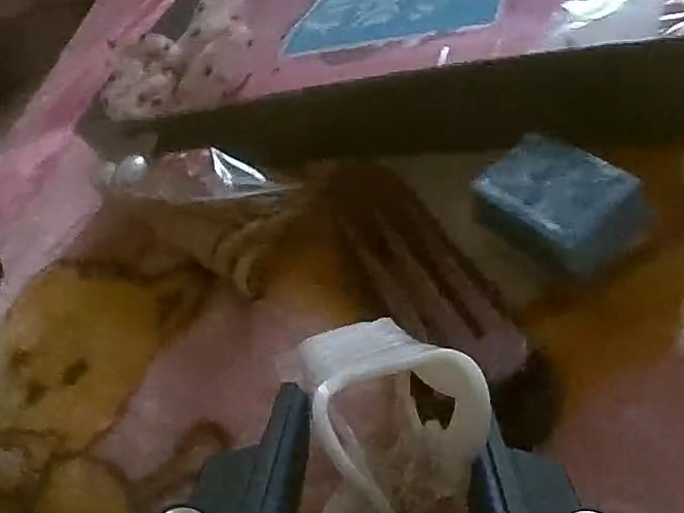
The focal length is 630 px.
Could you tell me the width of the small blue box at (556,202), in mm? ~45 millimeters
the depth at the small blue box at (556,202), in mm? ~157 millimeters
